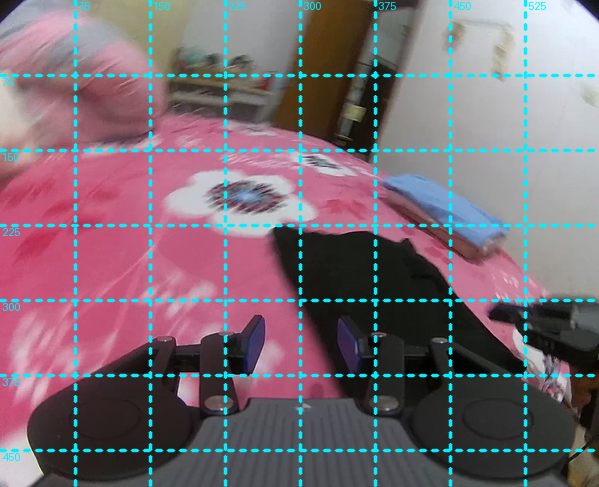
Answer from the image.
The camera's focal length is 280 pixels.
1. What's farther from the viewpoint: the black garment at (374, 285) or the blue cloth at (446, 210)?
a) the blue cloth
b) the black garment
a) the blue cloth
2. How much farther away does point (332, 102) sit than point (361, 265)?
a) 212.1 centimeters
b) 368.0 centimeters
a) 212.1 centimeters
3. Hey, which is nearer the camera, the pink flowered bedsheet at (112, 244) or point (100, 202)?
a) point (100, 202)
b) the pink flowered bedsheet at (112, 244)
b) the pink flowered bedsheet at (112, 244)
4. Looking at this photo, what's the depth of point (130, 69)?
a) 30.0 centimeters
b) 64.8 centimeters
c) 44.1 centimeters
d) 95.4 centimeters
c) 44.1 centimeters
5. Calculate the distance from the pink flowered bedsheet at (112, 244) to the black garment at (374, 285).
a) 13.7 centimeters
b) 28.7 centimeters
b) 28.7 centimeters
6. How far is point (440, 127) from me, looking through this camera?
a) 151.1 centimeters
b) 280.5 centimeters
a) 151.1 centimeters
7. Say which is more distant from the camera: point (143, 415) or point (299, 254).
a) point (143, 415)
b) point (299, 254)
b) point (299, 254)
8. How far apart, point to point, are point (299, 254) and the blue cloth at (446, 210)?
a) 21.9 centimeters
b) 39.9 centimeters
b) 39.9 centimeters
